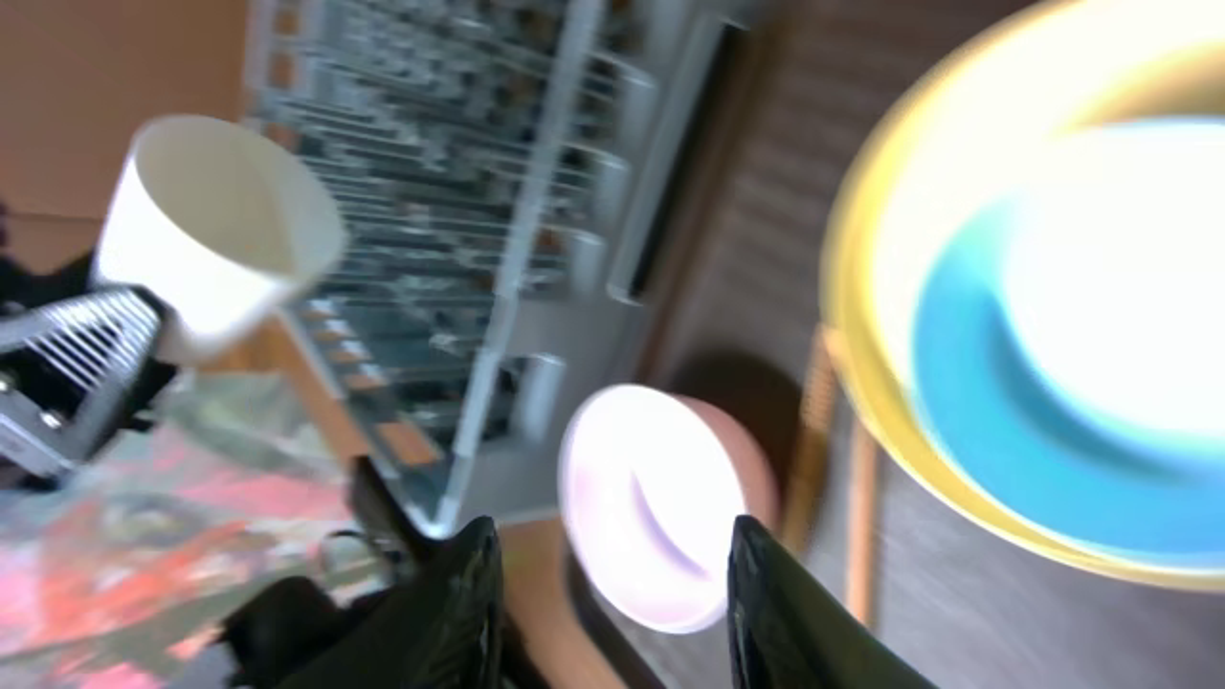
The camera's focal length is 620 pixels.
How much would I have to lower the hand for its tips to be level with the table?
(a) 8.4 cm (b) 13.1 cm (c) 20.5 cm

c

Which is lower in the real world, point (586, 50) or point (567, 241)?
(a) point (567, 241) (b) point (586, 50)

a

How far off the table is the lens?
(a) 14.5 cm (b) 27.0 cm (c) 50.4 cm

b

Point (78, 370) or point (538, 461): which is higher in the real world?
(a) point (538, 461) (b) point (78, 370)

b

